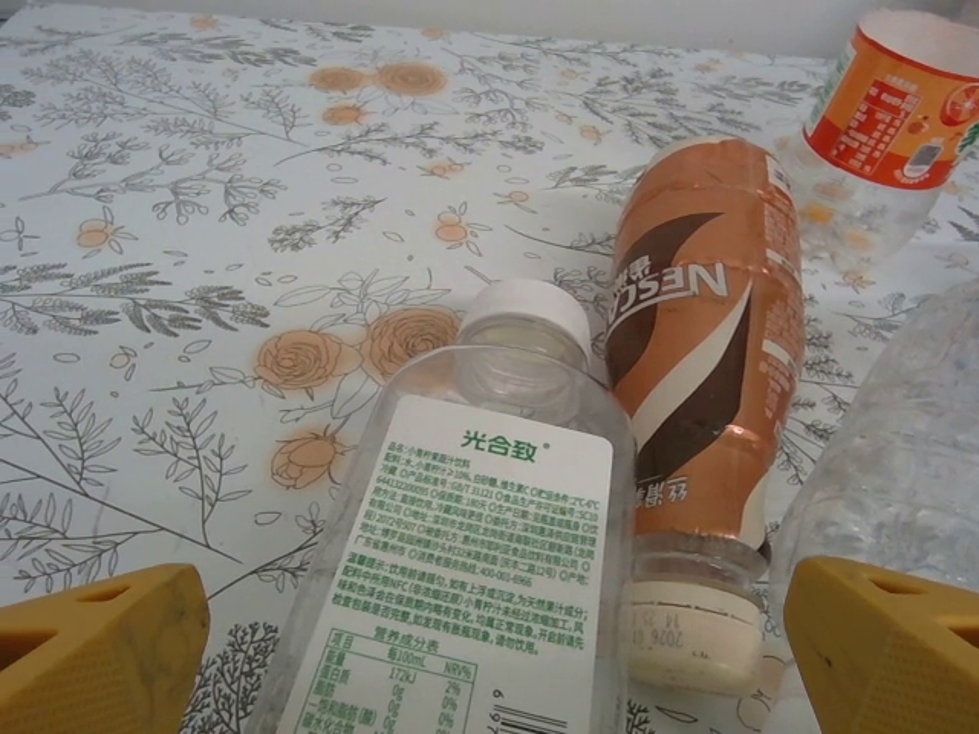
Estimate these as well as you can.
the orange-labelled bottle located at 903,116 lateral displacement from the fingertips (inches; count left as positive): -5.6
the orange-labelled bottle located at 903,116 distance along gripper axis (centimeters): 15.7
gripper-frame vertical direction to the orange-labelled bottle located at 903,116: up
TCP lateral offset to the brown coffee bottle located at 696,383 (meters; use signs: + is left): -0.052
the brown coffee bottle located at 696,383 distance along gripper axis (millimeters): 68
